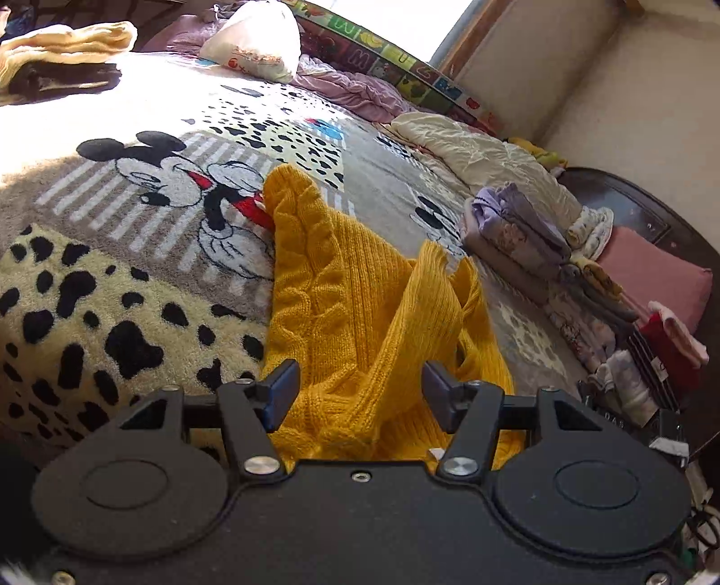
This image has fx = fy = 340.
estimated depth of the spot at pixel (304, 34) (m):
1.227
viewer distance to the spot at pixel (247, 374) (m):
0.206
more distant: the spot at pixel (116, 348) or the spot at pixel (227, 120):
spot at pixel (227, 120)
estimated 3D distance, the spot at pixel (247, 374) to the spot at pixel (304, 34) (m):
1.632
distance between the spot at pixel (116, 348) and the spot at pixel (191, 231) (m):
0.133
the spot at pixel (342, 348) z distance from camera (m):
0.237
